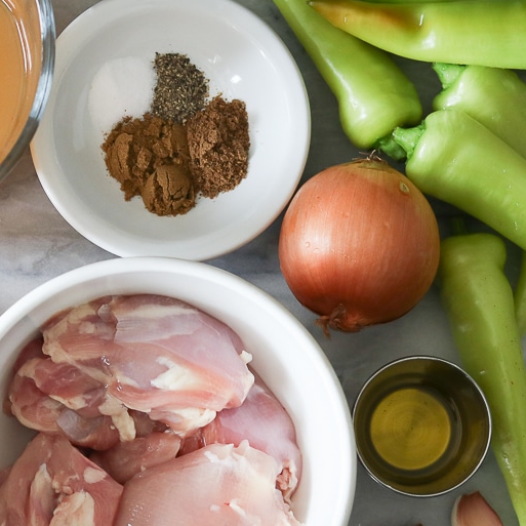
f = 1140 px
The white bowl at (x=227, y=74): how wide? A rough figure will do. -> I'd say 0.14 meters.
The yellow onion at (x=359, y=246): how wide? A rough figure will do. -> I'd say 0.08 meters.
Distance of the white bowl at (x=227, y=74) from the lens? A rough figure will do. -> Depth: 0.57 meters.
